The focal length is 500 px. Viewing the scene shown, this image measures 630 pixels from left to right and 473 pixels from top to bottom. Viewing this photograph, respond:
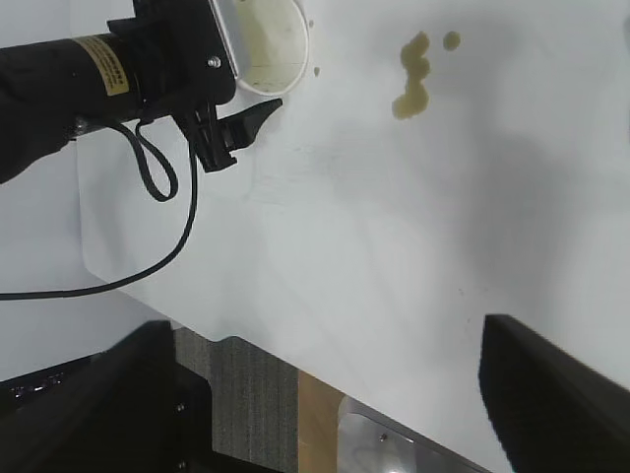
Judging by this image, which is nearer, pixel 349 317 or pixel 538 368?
pixel 538 368

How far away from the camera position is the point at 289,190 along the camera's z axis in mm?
478

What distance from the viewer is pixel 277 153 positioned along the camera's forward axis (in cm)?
48.3

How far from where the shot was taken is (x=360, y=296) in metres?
0.432

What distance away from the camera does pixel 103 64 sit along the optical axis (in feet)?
0.992

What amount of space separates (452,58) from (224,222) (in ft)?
1.014

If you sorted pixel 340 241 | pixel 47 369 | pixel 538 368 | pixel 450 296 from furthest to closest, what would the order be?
pixel 47 369 → pixel 340 241 → pixel 450 296 → pixel 538 368

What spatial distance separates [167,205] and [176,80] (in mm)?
341

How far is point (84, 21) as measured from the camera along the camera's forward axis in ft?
2.390

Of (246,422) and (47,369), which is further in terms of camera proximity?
(246,422)

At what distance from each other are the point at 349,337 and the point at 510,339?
1.155ft

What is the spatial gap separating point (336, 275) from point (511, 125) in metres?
0.198

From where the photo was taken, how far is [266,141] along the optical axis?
0.492 metres

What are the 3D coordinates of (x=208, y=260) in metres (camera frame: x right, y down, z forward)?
(-0.132, 0.042, 0.592)

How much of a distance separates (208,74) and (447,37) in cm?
16.6

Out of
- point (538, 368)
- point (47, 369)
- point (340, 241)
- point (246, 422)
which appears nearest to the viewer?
point (538, 368)

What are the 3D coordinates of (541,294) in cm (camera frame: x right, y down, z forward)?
(14.3, 4.4, 32.4)

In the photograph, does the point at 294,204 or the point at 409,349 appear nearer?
the point at 409,349

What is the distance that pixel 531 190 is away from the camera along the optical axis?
321 mm

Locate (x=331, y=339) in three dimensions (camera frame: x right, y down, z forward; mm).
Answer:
(11, 106, 463)

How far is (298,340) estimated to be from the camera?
49.6 centimetres

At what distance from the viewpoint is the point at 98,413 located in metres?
0.084

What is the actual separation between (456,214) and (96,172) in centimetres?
62.9
